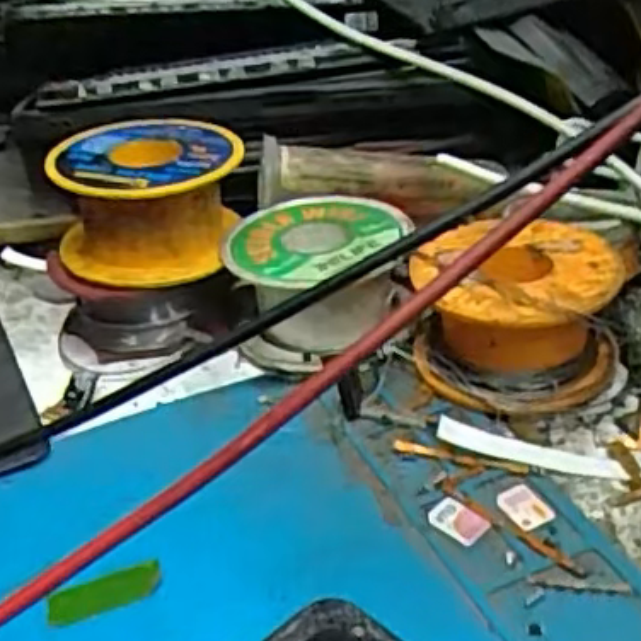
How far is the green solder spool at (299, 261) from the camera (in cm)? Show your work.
Endpoints: (222, 259), (403, 259)
Actual size ~ 5.2 cm
Apparent size = 403 - 222 = 181 px
Focal length ~ 990 px
Depth = focal length * actual size / apparent size = 990 * 5.2 / 181 = 28.4 cm
